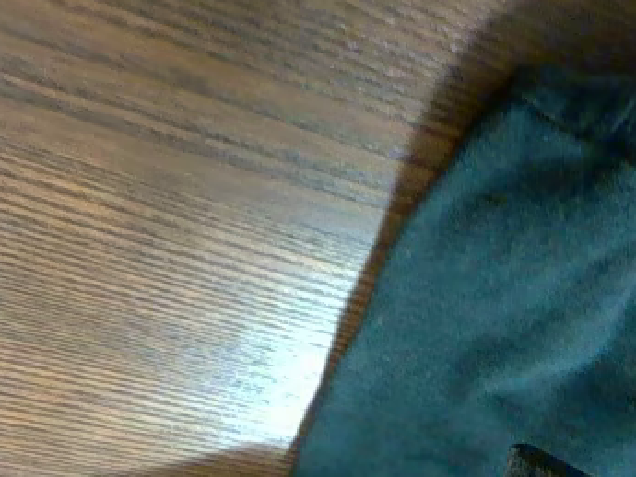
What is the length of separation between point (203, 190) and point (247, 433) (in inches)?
2.83

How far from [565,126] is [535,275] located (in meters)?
0.037

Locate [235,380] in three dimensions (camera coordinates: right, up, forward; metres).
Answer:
(-0.022, -0.037, 0.153)

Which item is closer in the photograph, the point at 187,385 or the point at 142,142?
the point at 142,142

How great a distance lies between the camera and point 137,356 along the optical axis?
5.56 inches

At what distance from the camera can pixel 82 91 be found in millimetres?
114

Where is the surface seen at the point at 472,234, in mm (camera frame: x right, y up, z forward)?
(36, 1, 153)

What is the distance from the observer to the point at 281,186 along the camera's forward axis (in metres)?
0.136

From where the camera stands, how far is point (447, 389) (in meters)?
0.173

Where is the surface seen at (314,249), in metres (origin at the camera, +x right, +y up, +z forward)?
(-0.001, -0.003, 0.145)

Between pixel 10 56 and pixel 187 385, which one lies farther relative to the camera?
pixel 187 385

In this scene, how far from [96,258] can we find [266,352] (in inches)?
1.97

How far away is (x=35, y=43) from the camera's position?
0.108 meters

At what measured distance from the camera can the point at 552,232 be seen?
15.7 centimetres

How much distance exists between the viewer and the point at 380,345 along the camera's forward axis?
0.161 meters

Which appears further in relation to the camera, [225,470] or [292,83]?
[225,470]

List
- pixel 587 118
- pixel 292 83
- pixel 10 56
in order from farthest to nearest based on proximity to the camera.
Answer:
pixel 587 118, pixel 292 83, pixel 10 56

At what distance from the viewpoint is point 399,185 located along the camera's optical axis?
145 mm

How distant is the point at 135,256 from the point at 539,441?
5.36 inches

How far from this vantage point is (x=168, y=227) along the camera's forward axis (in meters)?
0.131

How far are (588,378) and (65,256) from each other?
0.151 metres

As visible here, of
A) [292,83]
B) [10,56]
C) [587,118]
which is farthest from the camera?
[587,118]

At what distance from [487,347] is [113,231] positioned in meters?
0.104
